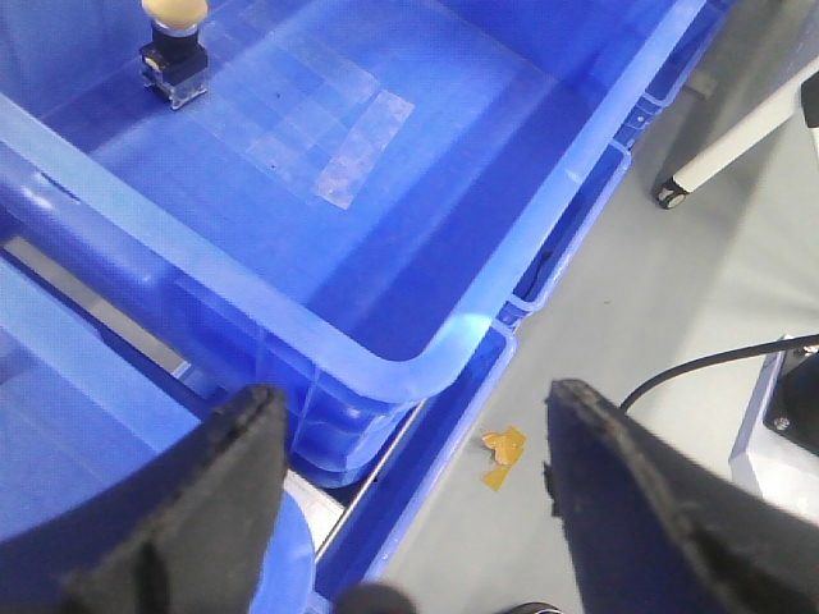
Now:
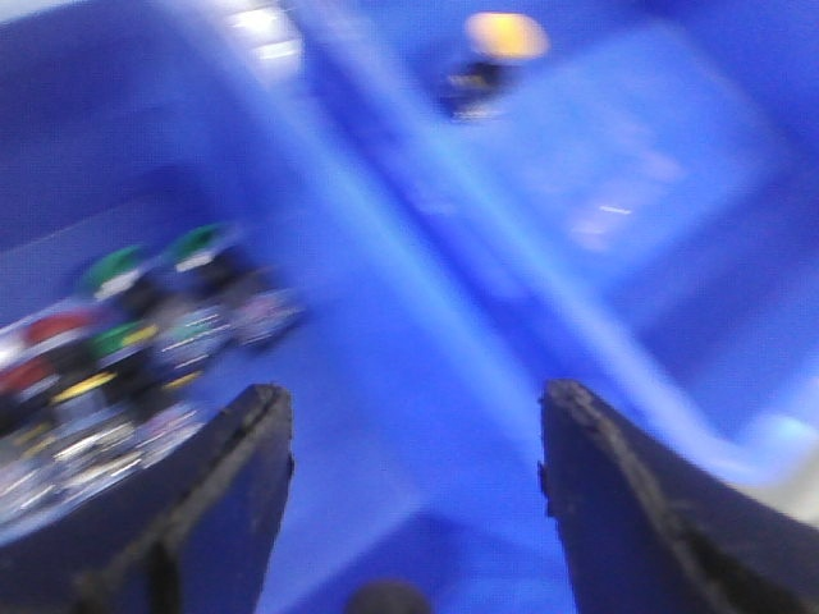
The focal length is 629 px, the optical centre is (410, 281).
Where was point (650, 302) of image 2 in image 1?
[409, 242]
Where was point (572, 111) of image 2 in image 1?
[293, 72]
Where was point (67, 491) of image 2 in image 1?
out of view
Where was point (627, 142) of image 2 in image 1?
[357, 90]
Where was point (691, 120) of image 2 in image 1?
[418, 55]
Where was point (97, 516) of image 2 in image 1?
on the gripper
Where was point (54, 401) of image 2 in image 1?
out of view
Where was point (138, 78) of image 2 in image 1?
out of view
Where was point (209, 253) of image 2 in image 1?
out of view
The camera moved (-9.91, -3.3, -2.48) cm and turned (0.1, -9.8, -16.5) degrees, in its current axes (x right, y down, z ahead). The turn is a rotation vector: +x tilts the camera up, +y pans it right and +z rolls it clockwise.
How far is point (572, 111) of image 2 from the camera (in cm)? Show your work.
Match in image 1: (293, 72)
Lens distortion: small
With the camera's turn undone = (293, 72) rotated by (-0.1, 9.8, 16.5) degrees = (464, 66)
Disparity in x = 464 − 572 = -108 px
Pixels from centre = 464 − 410 = 54 px
Depth = (focal length × move right − pixels from centre × move ahead) / disparity = (629 × (-9.91) − 54 × (-2.48)) / (-108) = (-6233.39 − (-133.92)) / (-108) = -6099.47 / (-108) = 56.5 cm
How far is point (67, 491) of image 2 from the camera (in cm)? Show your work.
Match in image 1: out of view, so can't triangulate
Estimated depth ≈ 29.4 cm
